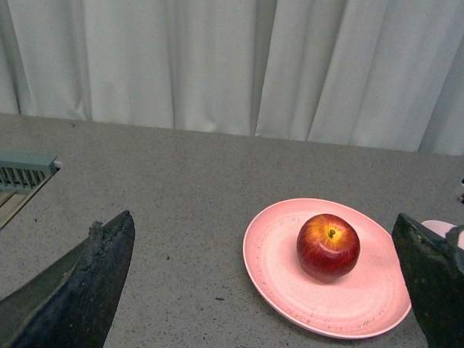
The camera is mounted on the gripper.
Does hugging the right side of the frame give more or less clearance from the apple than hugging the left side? less
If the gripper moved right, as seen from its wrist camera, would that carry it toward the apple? yes
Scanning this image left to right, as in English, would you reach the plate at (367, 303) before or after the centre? after
